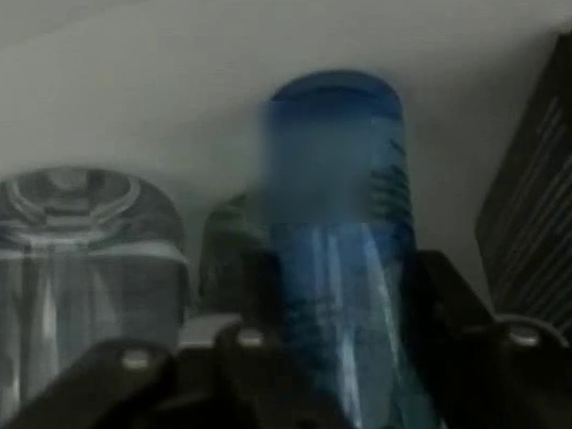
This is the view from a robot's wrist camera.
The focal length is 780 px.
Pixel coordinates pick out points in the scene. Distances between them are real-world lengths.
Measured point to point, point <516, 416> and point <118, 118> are 4.2 inches apart.
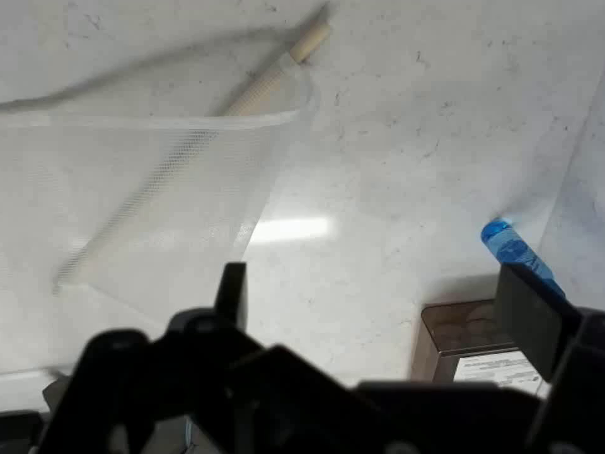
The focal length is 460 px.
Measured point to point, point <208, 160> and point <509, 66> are 10.4 inches apart.
